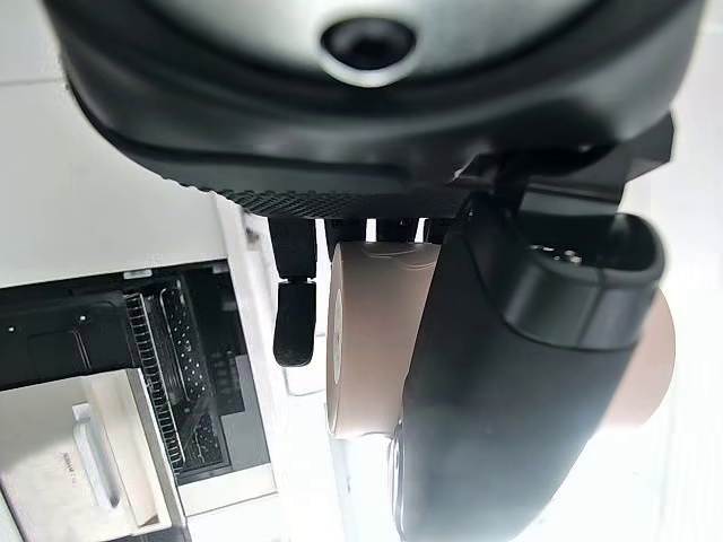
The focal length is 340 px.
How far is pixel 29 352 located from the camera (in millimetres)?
779

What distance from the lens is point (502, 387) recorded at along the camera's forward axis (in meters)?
0.065

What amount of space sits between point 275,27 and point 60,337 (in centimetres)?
105.0

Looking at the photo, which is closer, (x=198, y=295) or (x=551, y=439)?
(x=551, y=439)

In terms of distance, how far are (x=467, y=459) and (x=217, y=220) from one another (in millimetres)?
887

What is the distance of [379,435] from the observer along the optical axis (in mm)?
103

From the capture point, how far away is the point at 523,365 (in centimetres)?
6.1

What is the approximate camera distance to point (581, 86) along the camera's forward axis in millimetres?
46

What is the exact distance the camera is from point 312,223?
0.441 feet

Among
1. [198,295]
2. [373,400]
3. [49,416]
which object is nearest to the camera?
[373,400]

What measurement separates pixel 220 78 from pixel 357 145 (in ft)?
0.067

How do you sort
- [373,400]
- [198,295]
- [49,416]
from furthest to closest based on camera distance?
[198,295] > [49,416] > [373,400]

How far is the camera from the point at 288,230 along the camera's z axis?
132mm

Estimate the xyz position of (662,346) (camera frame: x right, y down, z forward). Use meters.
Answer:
(0.092, 0.020, 0.109)

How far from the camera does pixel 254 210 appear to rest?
95 mm

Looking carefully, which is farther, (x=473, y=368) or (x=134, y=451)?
(x=134, y=451)

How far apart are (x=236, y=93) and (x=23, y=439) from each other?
74.1 cm

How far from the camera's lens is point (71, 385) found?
52.0 cm

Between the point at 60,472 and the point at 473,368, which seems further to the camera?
the point at 60,472

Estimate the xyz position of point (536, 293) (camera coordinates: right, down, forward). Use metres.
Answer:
(0.025, 0.001, 0.054)

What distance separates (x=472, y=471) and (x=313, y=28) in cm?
8.3

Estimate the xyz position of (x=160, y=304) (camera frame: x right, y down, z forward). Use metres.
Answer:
(-0.525, 0.049, 0.833)

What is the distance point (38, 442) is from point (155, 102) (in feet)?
2.368
